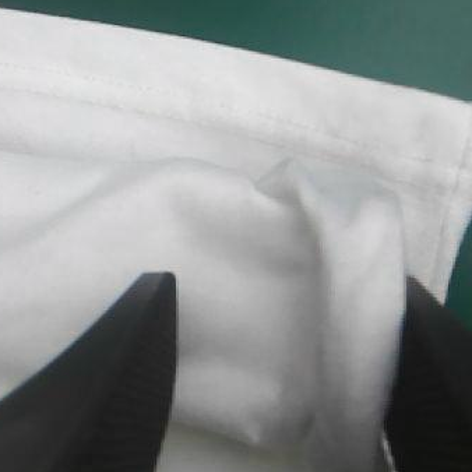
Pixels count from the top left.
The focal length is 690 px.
* **finger alignment to the fabric at [6, 147]:** Left: 0.063 metres / up: 0.015 metres
* **forward gap from the jaw tips along the tool axis to the fabric at [6, 147]:** 0.047 metres
